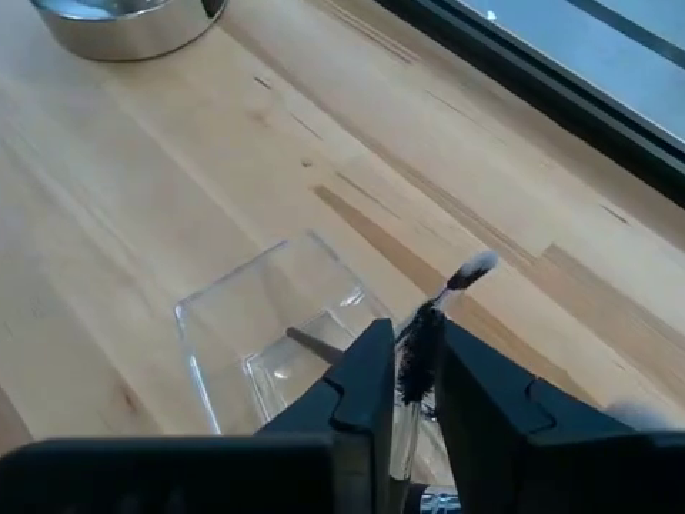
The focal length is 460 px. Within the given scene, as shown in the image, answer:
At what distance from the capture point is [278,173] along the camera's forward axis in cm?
27.2

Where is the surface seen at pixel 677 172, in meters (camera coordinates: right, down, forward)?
(0.184, -0.047, 0.239)

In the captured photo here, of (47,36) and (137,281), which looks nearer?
(137,281)

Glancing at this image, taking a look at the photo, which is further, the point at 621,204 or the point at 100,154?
the point at 100,154

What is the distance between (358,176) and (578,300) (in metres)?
0.136

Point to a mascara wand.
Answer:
(423,347)

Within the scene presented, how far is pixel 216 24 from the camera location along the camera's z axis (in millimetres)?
328

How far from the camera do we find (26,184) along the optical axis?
279 millimetres

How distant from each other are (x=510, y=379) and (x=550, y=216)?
20.1 cm

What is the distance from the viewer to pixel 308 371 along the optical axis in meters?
0.221

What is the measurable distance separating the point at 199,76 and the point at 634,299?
292 millimetres

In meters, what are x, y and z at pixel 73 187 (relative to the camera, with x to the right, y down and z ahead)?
(-0.155, -0.040, 0.277)

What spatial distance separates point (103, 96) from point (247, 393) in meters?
0.217

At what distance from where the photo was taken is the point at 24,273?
10.04 inches

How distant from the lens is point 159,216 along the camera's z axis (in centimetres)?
26.5

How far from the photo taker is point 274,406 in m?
0.216

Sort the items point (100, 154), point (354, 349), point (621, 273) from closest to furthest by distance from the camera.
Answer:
1. point (354, 349)
2. point (621, 273)
3. point (100, 154)

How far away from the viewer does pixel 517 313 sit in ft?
0.743
